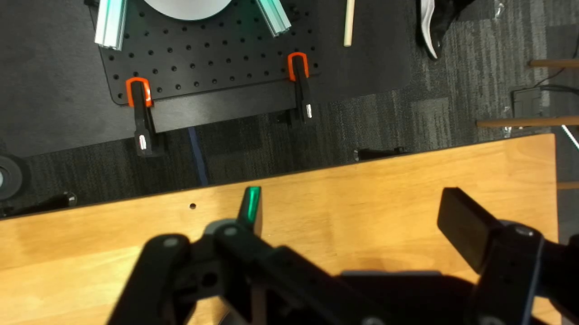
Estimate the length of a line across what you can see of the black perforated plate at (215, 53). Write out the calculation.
Real size ≈ 30.6 cm
Edges: (101, 55), (316, 23)
Apparent size = √((316 - 101)² + (55 - 23)²) = 217 px
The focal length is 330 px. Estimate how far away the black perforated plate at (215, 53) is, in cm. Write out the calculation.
Depth = focal length · real size / apparent size = 330 · 30.6 / 217 = 46.5 cm
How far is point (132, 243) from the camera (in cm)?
47.7
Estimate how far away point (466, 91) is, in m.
1.606
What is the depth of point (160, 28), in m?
0.459
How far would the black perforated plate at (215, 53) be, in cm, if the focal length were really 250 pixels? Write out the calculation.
Depth = focal length · real size / apparent size = 250 · 30.6 / 217 = 35.3 cm
